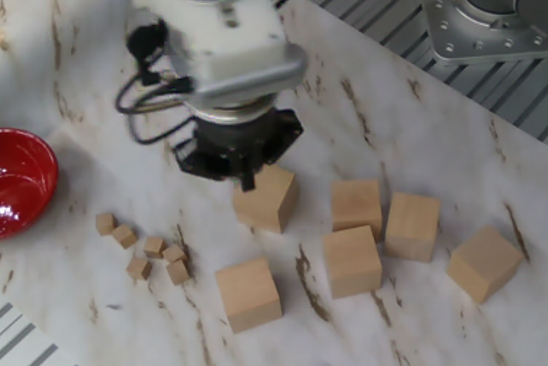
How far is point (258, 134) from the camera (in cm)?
58.1
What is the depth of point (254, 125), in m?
0.566
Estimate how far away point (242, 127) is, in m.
0.560
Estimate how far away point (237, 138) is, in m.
0.572
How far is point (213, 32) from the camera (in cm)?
45.7
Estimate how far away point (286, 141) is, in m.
0.650
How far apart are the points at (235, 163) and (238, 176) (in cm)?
3.2
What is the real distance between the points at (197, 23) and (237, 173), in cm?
23.2
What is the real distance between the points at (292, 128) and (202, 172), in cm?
9.5
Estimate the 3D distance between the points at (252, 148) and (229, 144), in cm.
5.4
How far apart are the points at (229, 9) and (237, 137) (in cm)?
14.6
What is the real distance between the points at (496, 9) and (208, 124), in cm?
58.2
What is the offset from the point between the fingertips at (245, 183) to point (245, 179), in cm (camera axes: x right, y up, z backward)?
0.4, 0.3, 2.4
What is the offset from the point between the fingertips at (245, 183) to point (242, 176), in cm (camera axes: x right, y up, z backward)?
0.3, 0.6, 3.6
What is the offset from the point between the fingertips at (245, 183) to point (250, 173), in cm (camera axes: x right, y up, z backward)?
1.0, 0.9, 3.5
